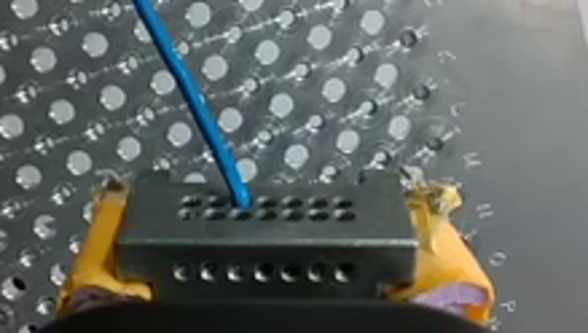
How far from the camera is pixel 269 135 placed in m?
0.304

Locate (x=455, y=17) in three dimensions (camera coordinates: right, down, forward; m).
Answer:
(0.059, -0.054, 0.296)

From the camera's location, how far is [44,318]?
0.313m

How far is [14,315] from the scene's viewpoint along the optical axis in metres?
0.313

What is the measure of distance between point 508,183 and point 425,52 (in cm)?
6.0

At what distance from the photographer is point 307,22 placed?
295 mm

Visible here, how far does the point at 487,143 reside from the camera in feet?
1.001

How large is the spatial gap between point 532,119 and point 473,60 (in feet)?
0.104

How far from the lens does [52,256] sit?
0.309m

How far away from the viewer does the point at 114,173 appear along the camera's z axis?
0.997 feet

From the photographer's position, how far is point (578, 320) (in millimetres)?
319

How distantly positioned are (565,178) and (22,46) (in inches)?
8.22

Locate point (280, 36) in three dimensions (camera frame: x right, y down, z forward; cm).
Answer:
(-0.5, -4.8, 29.6)

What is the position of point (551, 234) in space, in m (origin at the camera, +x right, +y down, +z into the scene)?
(0.099, 0.026, 0.312)

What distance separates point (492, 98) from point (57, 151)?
0.165 meters

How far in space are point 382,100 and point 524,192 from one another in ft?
0.213

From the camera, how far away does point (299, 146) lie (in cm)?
30.4

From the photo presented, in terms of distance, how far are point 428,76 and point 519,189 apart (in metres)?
0.056
